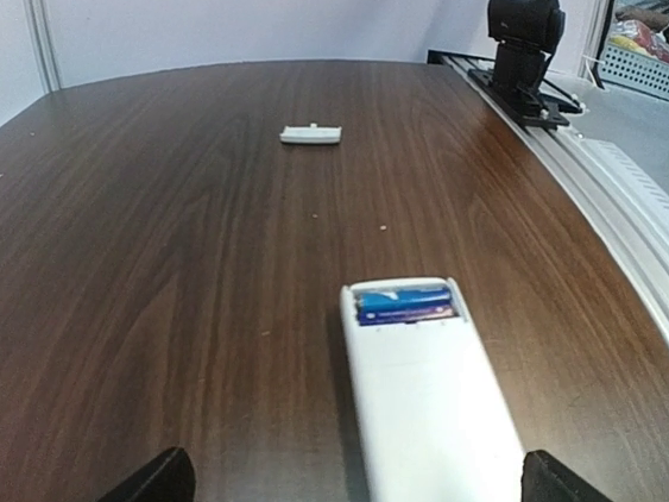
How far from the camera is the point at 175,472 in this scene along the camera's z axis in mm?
84

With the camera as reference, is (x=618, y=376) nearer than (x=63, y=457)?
No

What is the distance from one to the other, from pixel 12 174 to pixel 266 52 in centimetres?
41.8

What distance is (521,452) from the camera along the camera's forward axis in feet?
0.370

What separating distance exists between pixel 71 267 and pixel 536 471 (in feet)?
0.831

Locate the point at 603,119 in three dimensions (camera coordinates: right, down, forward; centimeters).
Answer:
(34.9, -17.7, 42.5)

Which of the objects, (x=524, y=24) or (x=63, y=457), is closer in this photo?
(x=63, y=457)

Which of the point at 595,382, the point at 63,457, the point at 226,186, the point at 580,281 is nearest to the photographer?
the point at 63,457

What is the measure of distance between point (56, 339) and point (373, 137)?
28.2 centimetres

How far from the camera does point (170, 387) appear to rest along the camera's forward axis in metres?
0.153

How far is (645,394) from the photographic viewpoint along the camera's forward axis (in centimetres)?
14.1

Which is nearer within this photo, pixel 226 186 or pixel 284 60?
pixel 226 186

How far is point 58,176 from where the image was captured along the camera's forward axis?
0.303 metres

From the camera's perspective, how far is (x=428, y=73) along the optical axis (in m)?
0.521

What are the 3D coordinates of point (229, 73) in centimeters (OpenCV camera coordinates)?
(-15.0, -25.3, 52.1)

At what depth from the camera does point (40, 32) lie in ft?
1.703

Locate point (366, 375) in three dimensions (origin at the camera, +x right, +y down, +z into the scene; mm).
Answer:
(12, 45, 141)

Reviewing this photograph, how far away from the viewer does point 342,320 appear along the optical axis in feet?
0.550

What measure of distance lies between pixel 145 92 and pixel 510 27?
465 mm

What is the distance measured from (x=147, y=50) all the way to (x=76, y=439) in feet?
2.125

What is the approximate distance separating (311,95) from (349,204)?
0.737ft

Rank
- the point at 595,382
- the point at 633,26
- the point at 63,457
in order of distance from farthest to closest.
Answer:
the point at 633,26 → the point at 595,382 → the point at 63,457

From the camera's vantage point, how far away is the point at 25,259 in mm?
216
